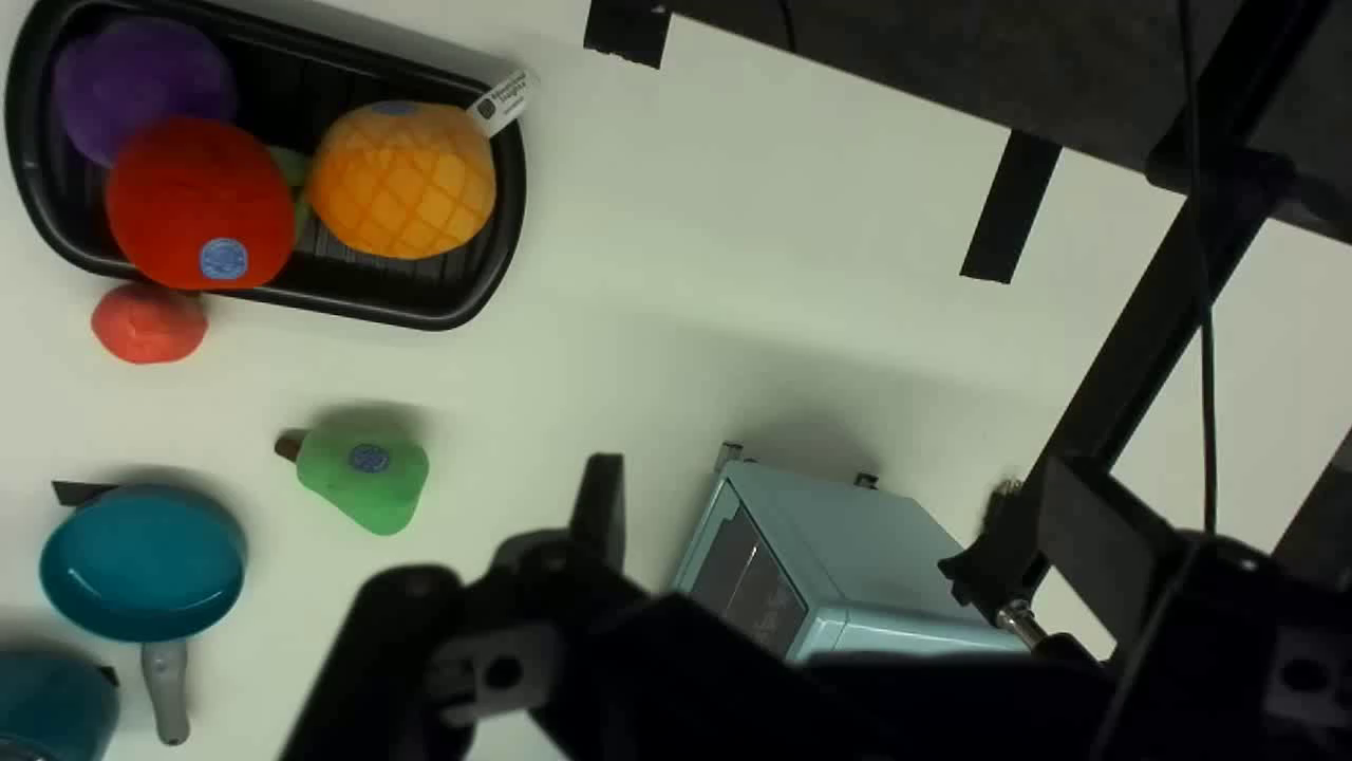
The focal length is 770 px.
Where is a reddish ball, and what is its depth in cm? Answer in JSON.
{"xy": [199, 197], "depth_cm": 35.0}
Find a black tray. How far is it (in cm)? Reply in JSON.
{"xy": [307, 75], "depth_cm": 43.1}
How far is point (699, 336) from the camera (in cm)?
57.4
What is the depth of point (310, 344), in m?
0.498
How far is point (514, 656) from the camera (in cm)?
11.4
